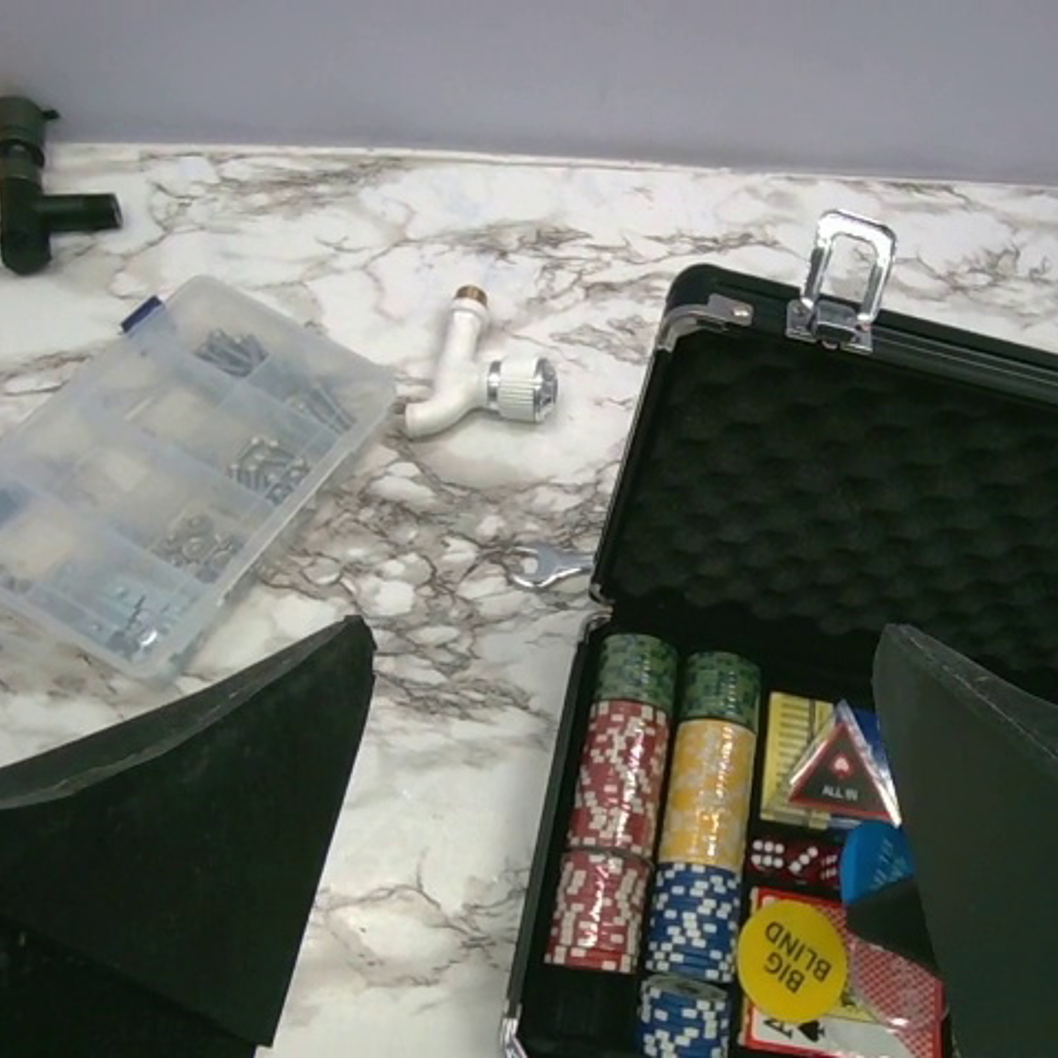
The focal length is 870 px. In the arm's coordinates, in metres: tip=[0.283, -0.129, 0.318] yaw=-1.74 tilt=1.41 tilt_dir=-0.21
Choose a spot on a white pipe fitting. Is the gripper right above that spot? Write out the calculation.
White pipe fitting: pixel (516, 386)
Going straight down, the gripper lands at: (515, 901)
Gap right in the picture ~ -0.023 m
Gap up in the picture ~ 0.272 m
Picture right, in the arm's axes = (cos(yaw), sin(yaw)) = (cos(-1.74), sin(-1.74)) = (-0.168, -0.986)
Picture up, in the arm's axes = (-sin(yaw), cos(yaw)) = (0.986, -0.168)
Move = gap right * picture right + gap up * picture up = -0.023 * (-0.168, -0.986) + 0.272 * (0.986, -0.168) = (0.272, -0.023) m
New position = tip + move = (0.283, -0.129) + (0.272, -0.023) = (0.555, -0.152) m
Distance to move = sqrt(0.272**2 + (-0.023)**2) = 0.273 m
Lined up (within 0.02 m)? 0.273 >= 0.02, so no
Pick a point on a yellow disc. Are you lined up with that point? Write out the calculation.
Yellow disc: pixel (792, 959)
Going straight down, the gripper lands at: (515, 901)
Gap right in the picture ~ 0.121 m
Gap up in the picture ~ -0.027 m
Picture right, in the arm's axes = (cos(yaw), sin(yaw)) = (cos(-1.74), sin(-1.74)) = (-0.168, -0.986)
Picture up, in the arm's axes = (-sin(yaw), cos(yaw)) = (0.986, -0.168)
Move = gap right * picture right + gap up * picture up = 0.121 * (-0.168, -0.986) + (-0.027) * (0.986, -0.168) = (-0.047, -0.115) m
New position = tip + move = (0.283, -0.129) + (-0.047, -0.115) = (0.236, -0.244) m
Distance to move = sqrt((-0.047)**2 + (-0.115)**2) = 0.124 m
Lined up (within 0.02 m)? 0.124 >= 0.02, so no
